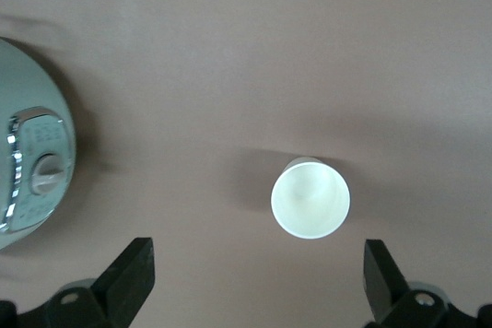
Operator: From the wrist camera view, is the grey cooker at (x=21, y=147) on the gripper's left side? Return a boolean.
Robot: True
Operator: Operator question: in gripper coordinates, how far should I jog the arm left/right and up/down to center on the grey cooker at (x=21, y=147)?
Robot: Left 0.224 meters / up 0.027 meters.
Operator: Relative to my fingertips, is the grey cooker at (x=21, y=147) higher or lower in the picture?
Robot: Higher.
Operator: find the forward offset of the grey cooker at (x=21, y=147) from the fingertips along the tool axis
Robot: 0.157 meters.
